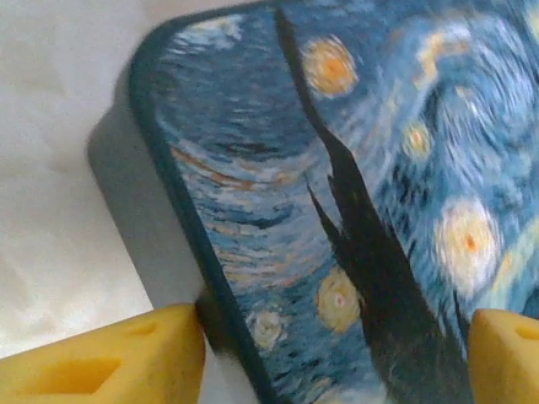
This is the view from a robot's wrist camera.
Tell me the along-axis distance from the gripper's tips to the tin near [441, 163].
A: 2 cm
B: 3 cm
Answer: B
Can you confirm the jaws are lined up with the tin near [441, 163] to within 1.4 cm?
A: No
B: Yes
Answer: A
